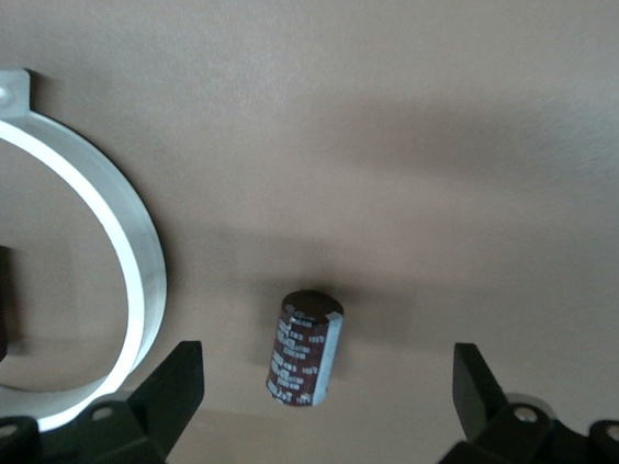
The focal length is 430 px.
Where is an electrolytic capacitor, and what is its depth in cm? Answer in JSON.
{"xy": [304, 347], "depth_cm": 19.0}
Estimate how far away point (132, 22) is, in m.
0.186
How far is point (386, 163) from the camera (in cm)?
19.5
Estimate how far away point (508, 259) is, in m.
0.204
